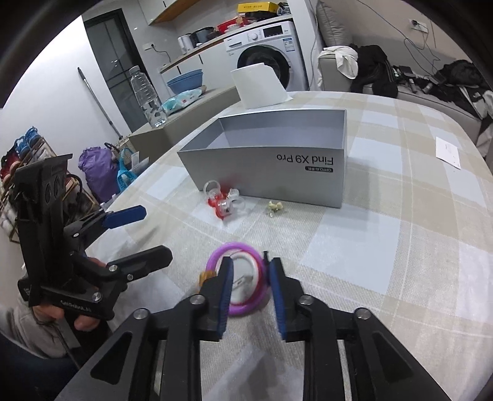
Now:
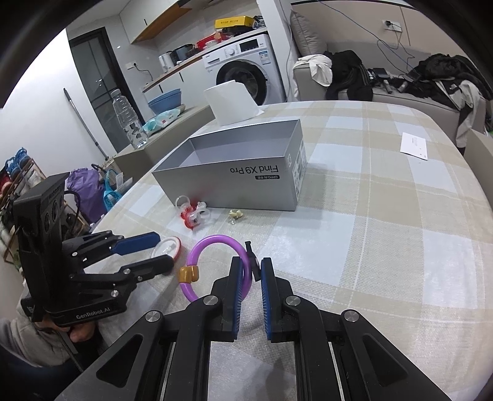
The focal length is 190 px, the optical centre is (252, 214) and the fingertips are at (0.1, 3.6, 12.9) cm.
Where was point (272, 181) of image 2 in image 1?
[323, 174]
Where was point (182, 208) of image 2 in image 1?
[210, 194]
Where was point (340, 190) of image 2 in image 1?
[385, 190]
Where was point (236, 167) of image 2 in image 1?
[284, 155]
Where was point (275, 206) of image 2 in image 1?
[319, 201]
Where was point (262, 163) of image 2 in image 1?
[316, 153]
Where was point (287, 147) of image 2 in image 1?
[343, 139]
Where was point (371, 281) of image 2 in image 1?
[415, 291]
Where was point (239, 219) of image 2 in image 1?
[278, 212]
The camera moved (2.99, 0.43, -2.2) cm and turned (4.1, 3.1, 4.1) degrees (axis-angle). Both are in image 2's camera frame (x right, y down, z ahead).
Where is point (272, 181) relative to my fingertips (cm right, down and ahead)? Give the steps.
Match in image 1: (323, 174)
Lens distortion: too large to triangulate
Estimated depth ≈ 17.3 cm
Right of the camera = (x - centre x) × depth / focal length = (272 - 252) × 17.3 / 190 = 1.8 cm
Down from the camera = (y - centre y) × depth / focal length = (181 - 214) × 17.3 / 190 = -3.0 cm
From the fingertips = (right, down, depth) - fingertips = (1.8, -3.0, 17.3) - (0.1, 3.6, 12.9) = (1.7, -6.6, 4.4) cm
Would closing now pinch that exact spot? no
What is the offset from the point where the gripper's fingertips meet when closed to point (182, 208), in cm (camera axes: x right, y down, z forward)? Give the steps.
Match in image 1: (210, 194)
Lens distortion: too large to triangulate
Estimated depth ≈ 23.2 cm
Right of the camera ≈ -8.9 cm
Down from the camera ≈ -0.7 cm
From the fingertips = (right, down, depth) - fingertips = (-8.9, -0.7, 23.2) - (0.1, 3.6, 12.9) = (-9.0, -4.3, 10.3) cm
Would closing now pinch that exact spot? no
